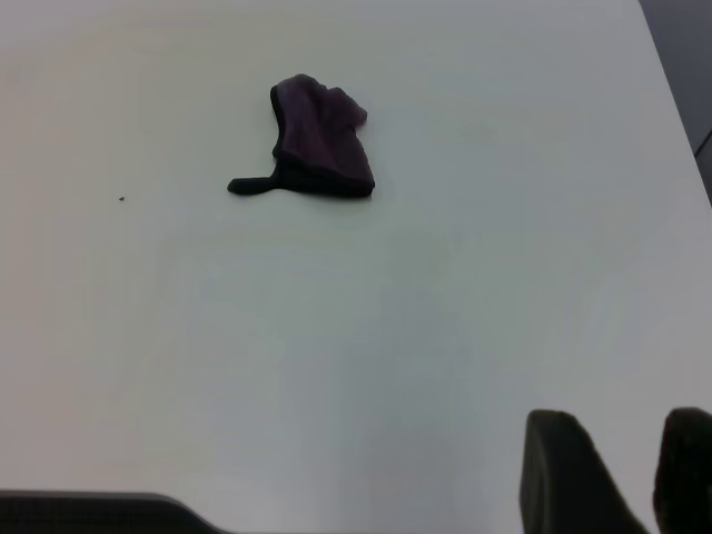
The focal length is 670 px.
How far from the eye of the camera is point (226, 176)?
0.594 metres

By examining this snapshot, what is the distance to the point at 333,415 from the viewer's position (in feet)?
1.592

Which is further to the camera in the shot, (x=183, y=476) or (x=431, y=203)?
(x=431, y=203)

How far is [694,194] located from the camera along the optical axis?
2.019 ft

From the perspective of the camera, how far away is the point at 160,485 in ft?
1.486

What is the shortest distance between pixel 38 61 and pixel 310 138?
28.2cm

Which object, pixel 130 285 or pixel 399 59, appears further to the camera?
pixel 399 59

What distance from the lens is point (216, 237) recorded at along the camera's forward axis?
55.9 cm

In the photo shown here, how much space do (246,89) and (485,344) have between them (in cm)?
33.3

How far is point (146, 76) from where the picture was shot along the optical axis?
651mm

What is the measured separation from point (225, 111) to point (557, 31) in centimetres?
36.4

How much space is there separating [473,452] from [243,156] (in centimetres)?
32.2

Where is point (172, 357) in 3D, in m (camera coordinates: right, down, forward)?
(-0.131, 0.063, 0.501)

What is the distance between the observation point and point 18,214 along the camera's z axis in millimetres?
560

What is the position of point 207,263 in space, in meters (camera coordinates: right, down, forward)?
(-0.115, -0.008, 0.546)

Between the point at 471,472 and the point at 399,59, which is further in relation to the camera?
the point at 399,59

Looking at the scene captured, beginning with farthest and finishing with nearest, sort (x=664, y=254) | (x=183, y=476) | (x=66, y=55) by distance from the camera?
(x=66, y=55) → (x=664, y=254) → (x=183, y=476)

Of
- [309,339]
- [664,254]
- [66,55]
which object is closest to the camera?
[309,339]

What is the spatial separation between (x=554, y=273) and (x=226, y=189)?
0.286m

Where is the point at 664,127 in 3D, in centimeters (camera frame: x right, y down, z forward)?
(30.2, -14.0, 65.7)

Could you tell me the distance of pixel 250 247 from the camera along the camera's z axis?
55.6cm

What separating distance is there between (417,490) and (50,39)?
548 millimetres

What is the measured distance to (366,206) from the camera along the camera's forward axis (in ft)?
1.924
